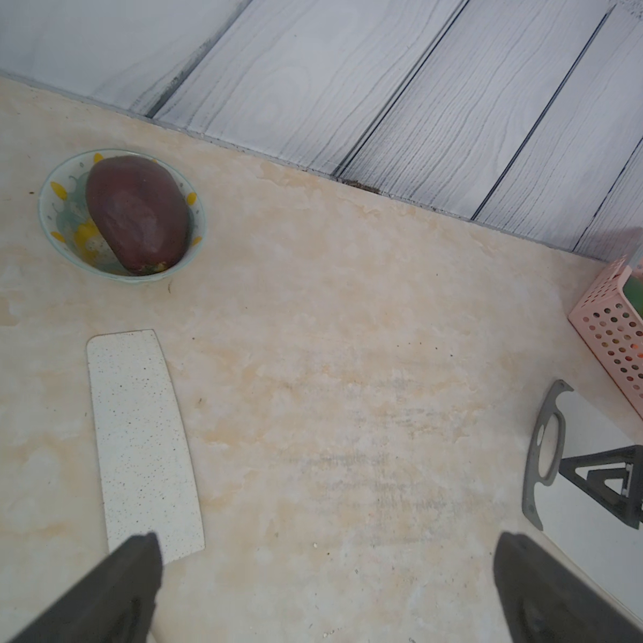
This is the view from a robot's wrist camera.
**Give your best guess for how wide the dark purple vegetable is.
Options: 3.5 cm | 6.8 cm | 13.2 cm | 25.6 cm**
6.8 cm

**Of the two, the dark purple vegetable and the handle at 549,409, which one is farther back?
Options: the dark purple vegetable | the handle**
the handle

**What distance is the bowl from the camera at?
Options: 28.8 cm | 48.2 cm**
28.8 cm

